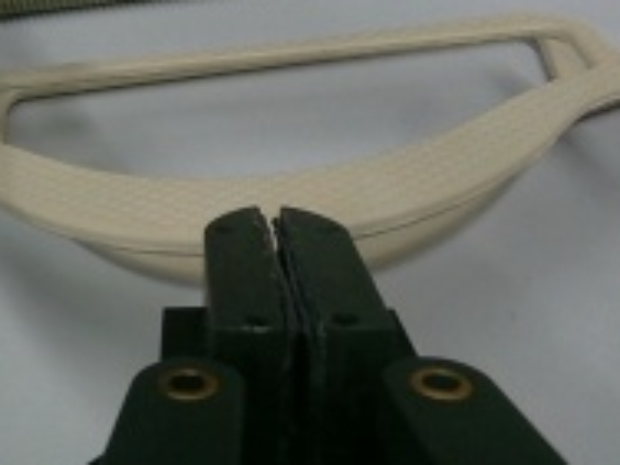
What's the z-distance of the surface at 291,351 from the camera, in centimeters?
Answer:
8.1 cm
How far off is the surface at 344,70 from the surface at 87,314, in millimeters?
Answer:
92 mm
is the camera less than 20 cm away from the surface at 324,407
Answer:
yes
